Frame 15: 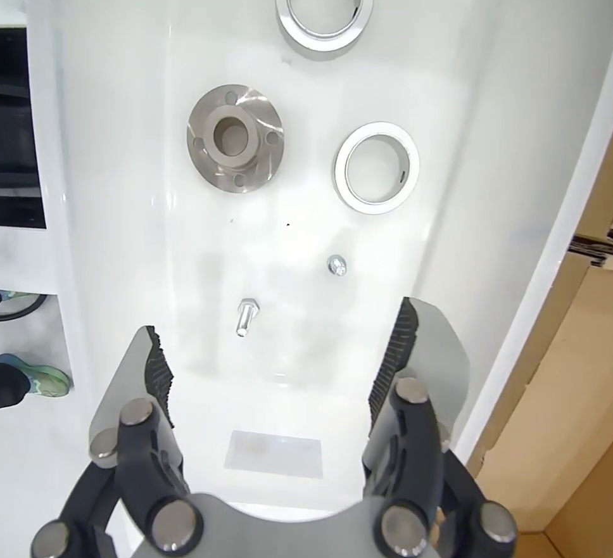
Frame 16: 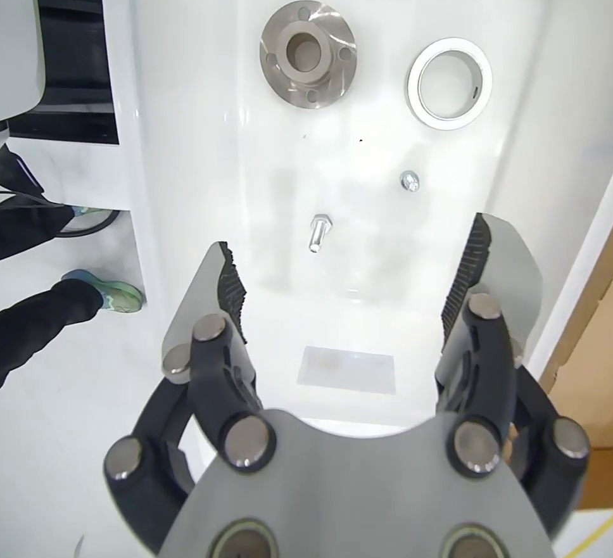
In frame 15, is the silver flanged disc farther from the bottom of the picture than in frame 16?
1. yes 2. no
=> 2. no
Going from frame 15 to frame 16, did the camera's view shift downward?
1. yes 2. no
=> 1. yes
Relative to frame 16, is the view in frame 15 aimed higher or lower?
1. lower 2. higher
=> 2. higher
